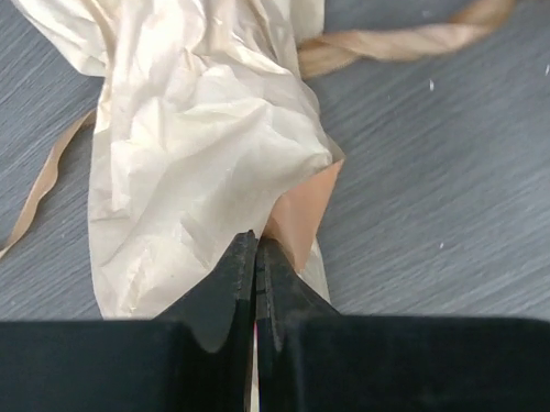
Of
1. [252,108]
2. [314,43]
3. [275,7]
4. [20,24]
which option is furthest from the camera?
[20,24]

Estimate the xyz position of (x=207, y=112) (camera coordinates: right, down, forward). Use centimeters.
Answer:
(-2.5, -3.5, 17.7)

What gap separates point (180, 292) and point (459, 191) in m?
0.141

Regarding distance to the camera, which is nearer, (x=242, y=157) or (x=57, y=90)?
(x=242, y=157)

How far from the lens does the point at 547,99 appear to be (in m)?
0.216

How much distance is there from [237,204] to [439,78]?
12.0 cm

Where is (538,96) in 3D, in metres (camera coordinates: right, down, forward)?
(0.120, -0.050, 0.217)

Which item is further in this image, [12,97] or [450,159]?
[12,97]

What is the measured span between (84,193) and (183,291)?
141 mm

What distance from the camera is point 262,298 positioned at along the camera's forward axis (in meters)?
0.104

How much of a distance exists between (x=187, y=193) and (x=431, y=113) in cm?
12.6

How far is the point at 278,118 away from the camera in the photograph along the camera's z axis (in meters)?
0.176

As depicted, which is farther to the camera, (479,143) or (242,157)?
(479,143)

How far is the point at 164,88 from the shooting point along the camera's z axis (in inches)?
7.10

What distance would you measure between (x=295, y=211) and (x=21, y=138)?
215mm

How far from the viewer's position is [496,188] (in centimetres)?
22.7

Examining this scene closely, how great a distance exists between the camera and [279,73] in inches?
7.17

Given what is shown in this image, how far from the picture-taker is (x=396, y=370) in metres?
0.033

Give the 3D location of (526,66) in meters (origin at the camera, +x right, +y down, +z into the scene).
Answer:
(0.114, -0.064, 0.216)

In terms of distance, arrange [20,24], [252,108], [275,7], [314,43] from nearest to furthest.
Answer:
1. [252,108]
2. [275,7]
3. [314,43]
4. [20,24]

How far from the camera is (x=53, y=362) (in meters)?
0.033

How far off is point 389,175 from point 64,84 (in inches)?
7.67

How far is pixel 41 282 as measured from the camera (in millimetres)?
302
